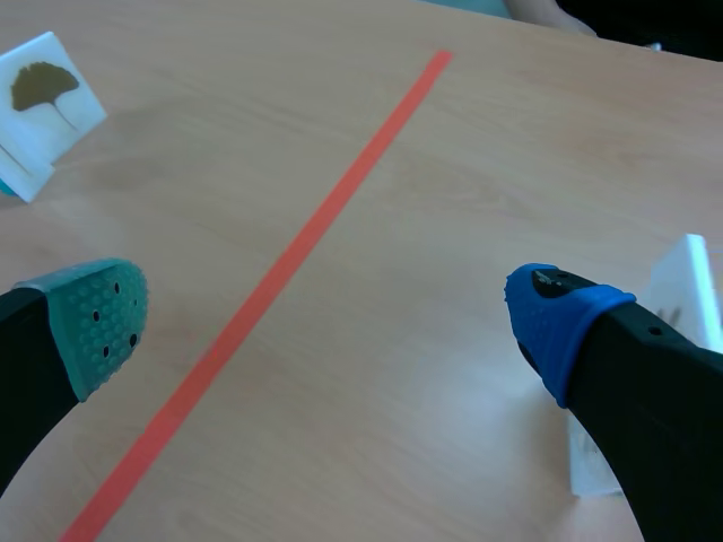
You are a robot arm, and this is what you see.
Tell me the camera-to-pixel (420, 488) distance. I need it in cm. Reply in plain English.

Pixel (420, 488) sits about 28.3 cm away.

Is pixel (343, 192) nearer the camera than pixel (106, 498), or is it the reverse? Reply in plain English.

Pixel (106, 498) sits closer.

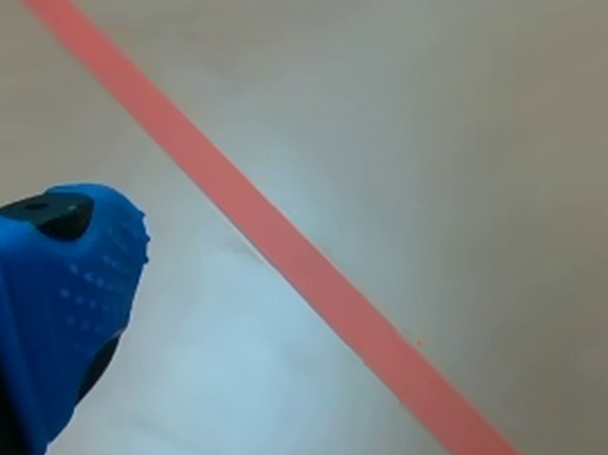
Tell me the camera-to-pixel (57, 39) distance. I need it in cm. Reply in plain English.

Pixel (57, 39) sits about 43.4 cm away.

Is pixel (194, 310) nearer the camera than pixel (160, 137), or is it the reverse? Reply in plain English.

Pixel (194, 310) sits closer.

